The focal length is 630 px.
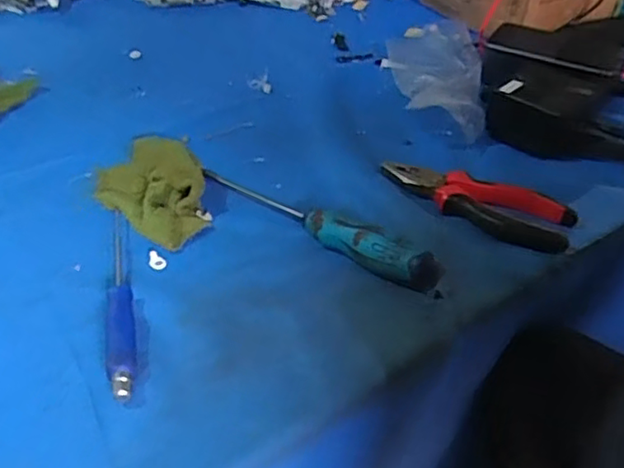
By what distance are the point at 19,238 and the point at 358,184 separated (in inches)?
11.25

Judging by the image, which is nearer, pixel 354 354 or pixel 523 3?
pixel 354 354

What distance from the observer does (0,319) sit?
0.44m

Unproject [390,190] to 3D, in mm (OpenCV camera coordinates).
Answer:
(64, -36, 522)

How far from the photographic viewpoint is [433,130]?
1.984 feet

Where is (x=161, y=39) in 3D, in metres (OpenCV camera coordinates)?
(-0.189, -0.244, 0.779)

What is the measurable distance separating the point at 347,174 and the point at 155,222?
0.556ft

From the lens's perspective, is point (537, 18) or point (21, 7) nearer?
point (537, 18)

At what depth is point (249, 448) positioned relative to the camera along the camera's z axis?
1.212ft

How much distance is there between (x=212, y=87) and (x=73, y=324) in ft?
1.12

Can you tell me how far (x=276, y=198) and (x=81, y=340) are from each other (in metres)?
0.20

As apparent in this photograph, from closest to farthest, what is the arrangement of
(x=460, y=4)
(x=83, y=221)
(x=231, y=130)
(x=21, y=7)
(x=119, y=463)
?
(x=119, y=463) → (x=83, y=221) → (x=231, y=130) → (x=460, y=4) → (x=21, y=7)

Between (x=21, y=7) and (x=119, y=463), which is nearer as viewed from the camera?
(x=119, y=463)

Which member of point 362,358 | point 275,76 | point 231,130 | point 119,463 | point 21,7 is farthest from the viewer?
point 21,7

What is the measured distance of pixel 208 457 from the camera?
36.5 cm

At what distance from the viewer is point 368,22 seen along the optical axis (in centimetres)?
81.1

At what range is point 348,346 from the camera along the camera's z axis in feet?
1.36

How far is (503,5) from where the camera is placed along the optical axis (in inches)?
27.80

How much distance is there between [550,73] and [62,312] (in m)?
0.48

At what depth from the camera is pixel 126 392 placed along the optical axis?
0.38 m

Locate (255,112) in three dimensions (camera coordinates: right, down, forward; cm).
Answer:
(-5.8, -12.5, 64.6)

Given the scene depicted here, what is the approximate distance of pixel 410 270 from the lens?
0.44 metres

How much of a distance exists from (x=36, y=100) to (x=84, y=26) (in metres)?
0.18
